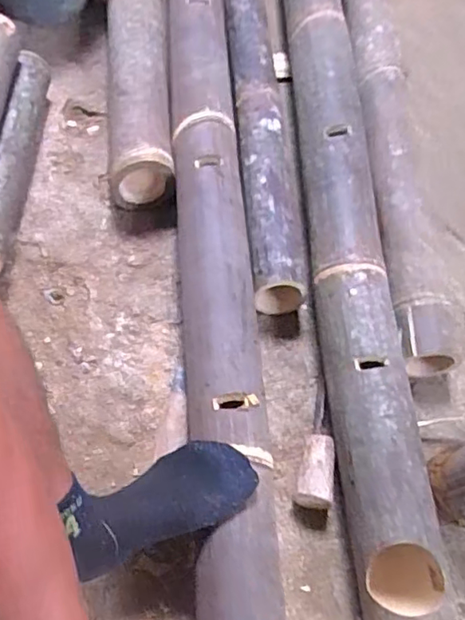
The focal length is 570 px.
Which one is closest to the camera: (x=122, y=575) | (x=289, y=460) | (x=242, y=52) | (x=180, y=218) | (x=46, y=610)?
(x=46, y=610)

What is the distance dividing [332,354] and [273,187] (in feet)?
0.822

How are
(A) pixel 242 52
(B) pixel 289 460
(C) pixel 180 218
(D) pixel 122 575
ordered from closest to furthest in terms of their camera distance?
(D) pixel 122 575 < (B) pixel 289 460 < (C) pixel 180 218 < (A) pixel 242 52

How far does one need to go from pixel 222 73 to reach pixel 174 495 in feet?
1.951

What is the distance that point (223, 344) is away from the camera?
0.646 m

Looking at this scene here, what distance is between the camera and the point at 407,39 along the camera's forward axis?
104.6cm

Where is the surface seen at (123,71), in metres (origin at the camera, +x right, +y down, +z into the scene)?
(-0.164, -0.326, 0.881)

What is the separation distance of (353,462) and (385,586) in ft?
0.474

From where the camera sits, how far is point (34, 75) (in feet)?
2.946

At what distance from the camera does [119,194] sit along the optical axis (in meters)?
0.833

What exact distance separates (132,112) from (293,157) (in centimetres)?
23.3

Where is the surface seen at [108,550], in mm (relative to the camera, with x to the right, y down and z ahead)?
(-119, 233, 505)

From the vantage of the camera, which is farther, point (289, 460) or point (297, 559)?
point (289, 460)

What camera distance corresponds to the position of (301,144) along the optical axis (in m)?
0.892

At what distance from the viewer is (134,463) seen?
0.656 metres

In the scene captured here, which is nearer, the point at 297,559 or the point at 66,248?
the point at 297,559

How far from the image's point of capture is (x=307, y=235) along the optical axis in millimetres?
807

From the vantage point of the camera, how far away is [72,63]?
40.56 inches

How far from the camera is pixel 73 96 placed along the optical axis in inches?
38.68

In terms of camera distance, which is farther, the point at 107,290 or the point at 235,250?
the point at 107,290

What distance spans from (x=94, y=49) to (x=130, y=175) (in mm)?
362

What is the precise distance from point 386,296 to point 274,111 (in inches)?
13.26

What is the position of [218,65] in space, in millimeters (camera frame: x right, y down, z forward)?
(-30, -319, 868)
